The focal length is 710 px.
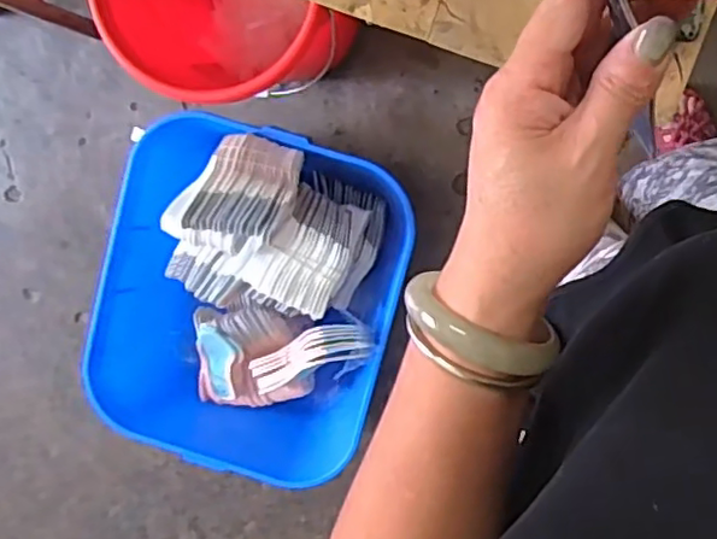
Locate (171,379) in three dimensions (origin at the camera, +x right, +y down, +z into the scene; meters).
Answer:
(-0.323, 0.188, 1.413)

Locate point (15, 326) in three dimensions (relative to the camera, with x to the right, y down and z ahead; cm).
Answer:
(-68.9, 10.0, 165.7)

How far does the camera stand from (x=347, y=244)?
1.212 m

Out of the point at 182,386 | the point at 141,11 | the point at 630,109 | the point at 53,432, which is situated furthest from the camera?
the point at 53,432

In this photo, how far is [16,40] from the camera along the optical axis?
1.487 meters

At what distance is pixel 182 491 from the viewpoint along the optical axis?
62.31 inches

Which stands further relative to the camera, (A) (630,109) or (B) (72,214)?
(B) (72,214)

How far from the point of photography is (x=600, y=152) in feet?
0.801

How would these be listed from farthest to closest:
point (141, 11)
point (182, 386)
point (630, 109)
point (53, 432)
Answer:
1. point (53, 432)
2. point (182, 386)
3. point (141, 11)
4. point (630, 109)

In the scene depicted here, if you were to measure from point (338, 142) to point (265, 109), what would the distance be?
0.476ft

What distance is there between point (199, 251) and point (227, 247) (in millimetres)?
85

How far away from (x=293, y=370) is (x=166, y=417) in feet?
0.917

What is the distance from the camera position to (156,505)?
1.606 m

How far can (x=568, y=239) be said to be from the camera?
0.253 meters

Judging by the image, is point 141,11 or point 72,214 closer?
point 141,11

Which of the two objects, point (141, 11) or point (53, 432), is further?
point (53, 432)

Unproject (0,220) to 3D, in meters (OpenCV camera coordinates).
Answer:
(-0.697, -0.114, 1.579)

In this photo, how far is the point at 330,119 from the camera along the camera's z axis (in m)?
1.350

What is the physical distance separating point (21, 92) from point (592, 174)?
4.900 ft

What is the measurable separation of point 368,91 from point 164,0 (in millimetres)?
381

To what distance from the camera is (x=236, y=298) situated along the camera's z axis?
1314 millimetres

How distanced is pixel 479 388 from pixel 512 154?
101 millimetres

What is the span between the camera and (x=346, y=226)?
47.66 inches
